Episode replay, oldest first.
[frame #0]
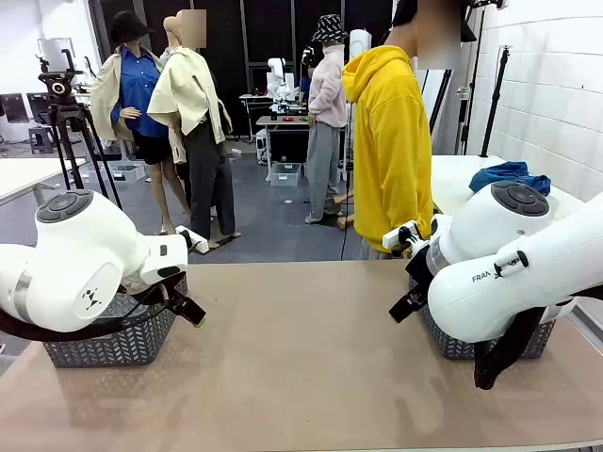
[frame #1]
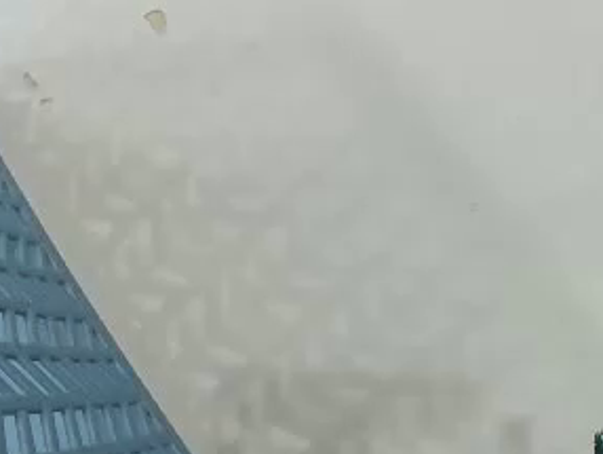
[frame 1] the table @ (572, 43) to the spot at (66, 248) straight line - 7.9 inches.
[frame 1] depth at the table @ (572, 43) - 9.8 inches.
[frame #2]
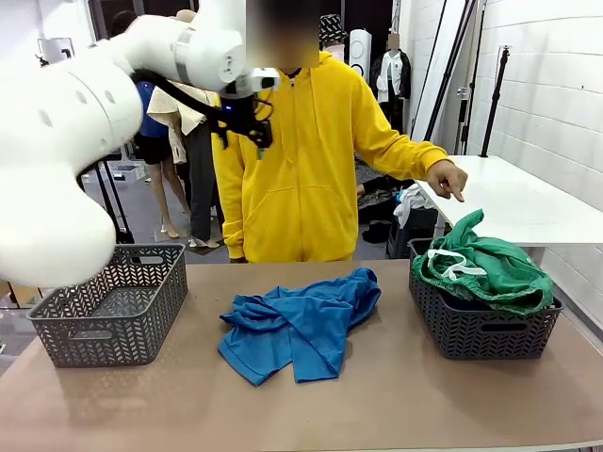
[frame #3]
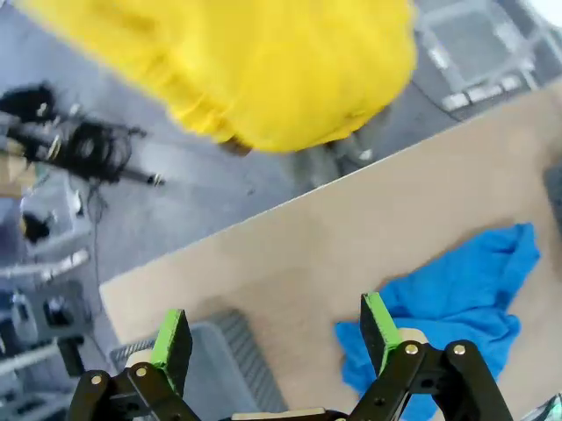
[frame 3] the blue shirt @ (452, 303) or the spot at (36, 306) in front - The blue shirt @ (452, 303).
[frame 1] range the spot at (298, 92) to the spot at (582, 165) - 4.0 inches.
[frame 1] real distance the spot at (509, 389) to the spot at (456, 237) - 2.1 inches.
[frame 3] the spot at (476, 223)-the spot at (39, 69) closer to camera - The spot at (476, 223).
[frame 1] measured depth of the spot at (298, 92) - 10.6 inches.
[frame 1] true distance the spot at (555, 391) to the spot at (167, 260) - 5.6 inches.
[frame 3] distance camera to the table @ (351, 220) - 19.3 inches.
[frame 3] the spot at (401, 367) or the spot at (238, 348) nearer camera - The spot at (401, 367).
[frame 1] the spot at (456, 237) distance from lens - 9.8 inches.
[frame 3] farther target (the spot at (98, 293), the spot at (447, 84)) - The spot at (98, 293).
